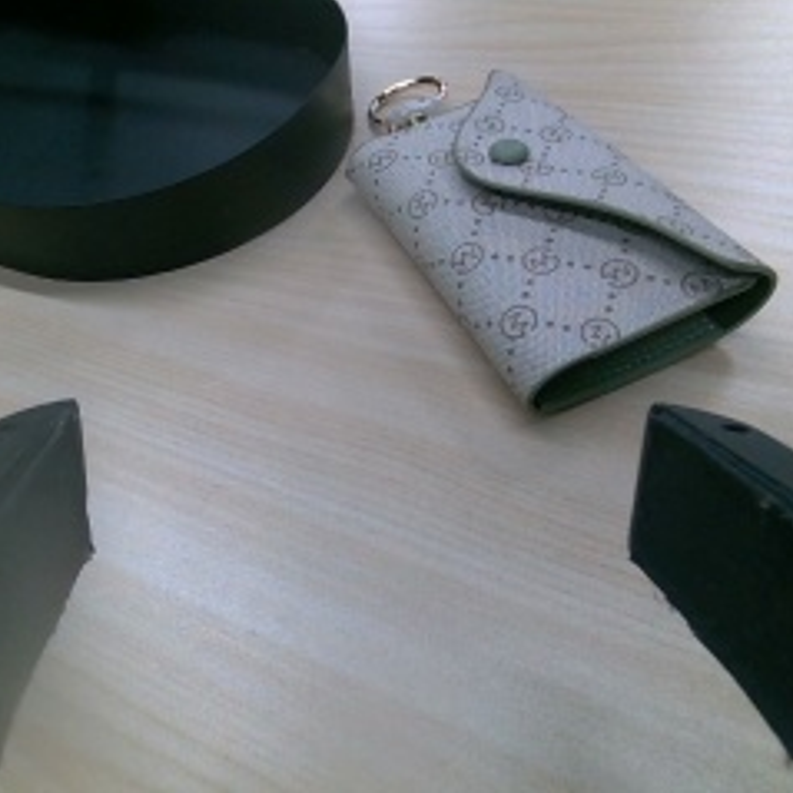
### How much is the width of the grey patterned snap-flap key pouch? Roughly is fine. Tell me briefly.
To fit around the grey patterned snap-flap key pouch, the fingers should spread 6cm.

### The grey patterned snap-flap key pouch at 592,280 and the tray at 81,137: distance? Roughly is fine. Tell me briefly.
From the grey patterned snap-flap key pouch at 592,280 to the tray at 81,137 it is 20cm.

